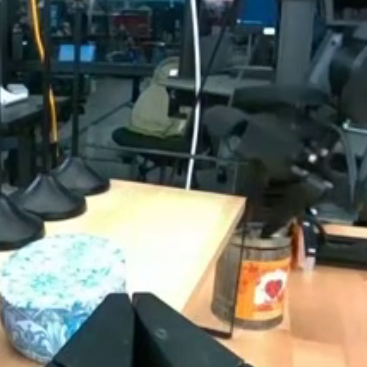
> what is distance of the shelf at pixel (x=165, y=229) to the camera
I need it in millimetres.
Around 439 mm
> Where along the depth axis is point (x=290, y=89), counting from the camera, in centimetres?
Around 54.0 cm
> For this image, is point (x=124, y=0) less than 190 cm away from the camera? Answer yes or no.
No
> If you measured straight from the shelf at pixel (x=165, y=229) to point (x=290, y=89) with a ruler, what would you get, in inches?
Around 7.5 in
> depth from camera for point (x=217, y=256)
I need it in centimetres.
Around 40.5 cm
